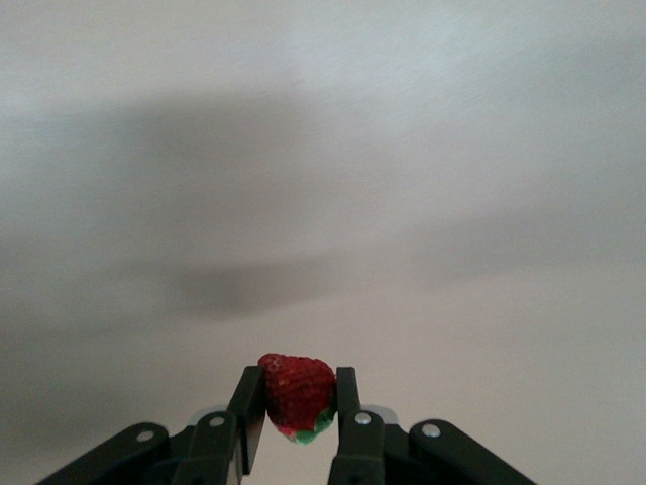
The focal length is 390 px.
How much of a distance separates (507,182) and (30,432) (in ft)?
1.351

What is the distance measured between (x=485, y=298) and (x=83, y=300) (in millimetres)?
291

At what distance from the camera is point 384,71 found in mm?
230

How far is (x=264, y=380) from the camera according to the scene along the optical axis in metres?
0.155

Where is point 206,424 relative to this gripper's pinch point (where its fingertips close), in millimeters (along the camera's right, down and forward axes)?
(-24, -7, -49)

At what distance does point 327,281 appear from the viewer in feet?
0.911

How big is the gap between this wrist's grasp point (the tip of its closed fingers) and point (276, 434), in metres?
0.195

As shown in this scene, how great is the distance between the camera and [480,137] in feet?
0.810

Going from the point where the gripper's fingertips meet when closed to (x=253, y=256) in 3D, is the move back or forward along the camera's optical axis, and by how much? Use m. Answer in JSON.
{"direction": "forward", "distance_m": 0.104}

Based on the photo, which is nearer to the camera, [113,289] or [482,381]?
[113,289]

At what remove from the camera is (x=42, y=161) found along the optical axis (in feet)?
0.782

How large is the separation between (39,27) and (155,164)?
91 mm

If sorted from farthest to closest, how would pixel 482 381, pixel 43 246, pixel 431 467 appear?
pixel 482 381
pixel 43 246
pixel 431 467

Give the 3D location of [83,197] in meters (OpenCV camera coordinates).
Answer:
(-0.155, -0.030, 0.248)

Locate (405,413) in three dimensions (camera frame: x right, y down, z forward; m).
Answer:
(0.067, 0.142, 0.327)

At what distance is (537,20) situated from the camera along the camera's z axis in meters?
0.224

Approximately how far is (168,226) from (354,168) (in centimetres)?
12.9

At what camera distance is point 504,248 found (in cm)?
27.5

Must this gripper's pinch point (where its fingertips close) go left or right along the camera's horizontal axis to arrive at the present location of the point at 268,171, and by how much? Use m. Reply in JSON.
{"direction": "left", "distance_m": 0.025}

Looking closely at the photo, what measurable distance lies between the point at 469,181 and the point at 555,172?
5.8cm

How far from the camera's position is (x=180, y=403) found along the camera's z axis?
0.312m

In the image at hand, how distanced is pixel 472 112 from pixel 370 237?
0.333 ft

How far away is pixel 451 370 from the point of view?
1.025 feet

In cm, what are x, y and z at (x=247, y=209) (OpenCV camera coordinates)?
(-5.1, -2.2, 25.6)

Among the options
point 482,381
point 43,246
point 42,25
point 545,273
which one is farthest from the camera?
point 482,381

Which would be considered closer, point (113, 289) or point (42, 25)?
point (42, 25)
